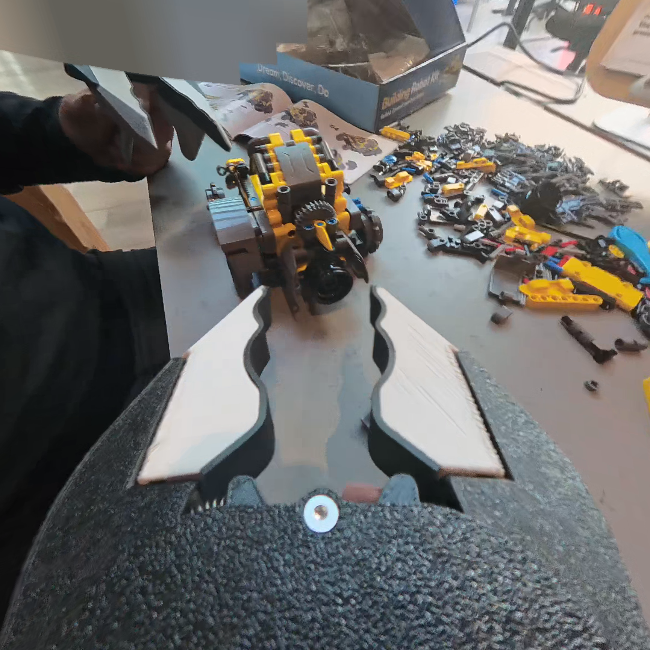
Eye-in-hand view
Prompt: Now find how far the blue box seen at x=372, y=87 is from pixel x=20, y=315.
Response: 43.3 cm

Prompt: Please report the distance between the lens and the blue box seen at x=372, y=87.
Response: 37.0 cm

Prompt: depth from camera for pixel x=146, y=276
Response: 39.9 cm

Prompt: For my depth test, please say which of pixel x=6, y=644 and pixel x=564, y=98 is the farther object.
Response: pixel x=564, y=98

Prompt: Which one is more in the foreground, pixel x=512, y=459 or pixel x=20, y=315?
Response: pixel x=512, y=459

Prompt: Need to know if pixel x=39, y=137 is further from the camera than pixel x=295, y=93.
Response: no

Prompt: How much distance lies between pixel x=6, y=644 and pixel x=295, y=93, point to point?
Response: 57.1 cm

